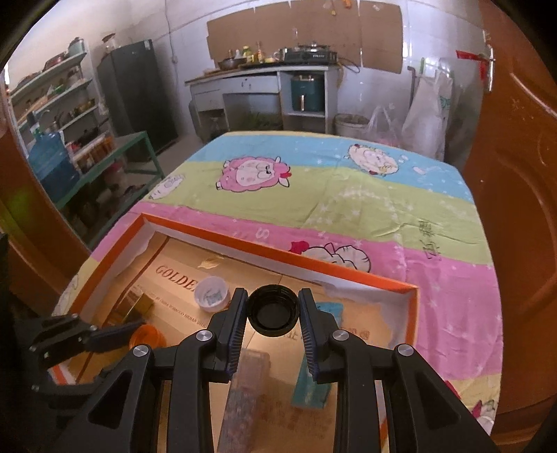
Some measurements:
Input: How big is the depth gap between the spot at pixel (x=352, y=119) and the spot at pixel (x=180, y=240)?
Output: 1222 mm
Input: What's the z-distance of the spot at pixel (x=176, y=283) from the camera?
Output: 194 mm
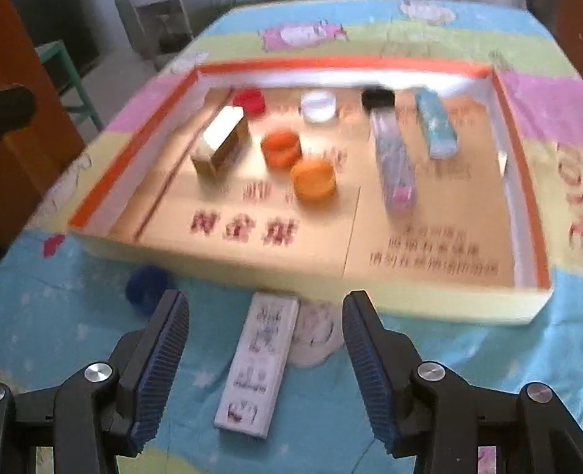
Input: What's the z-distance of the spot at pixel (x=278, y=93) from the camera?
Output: 347 mm
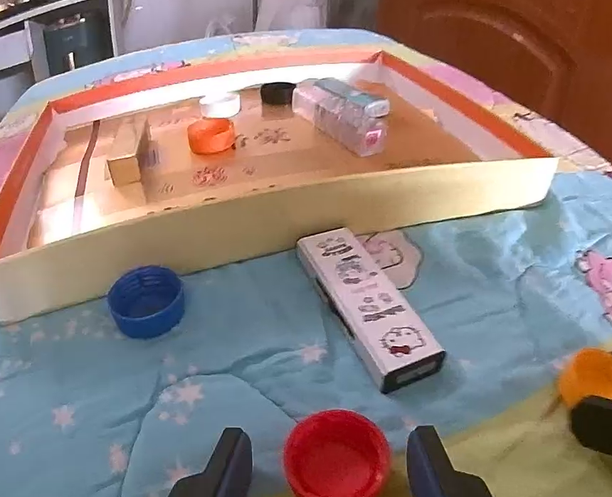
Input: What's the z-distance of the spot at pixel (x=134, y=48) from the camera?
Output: 1783 mm
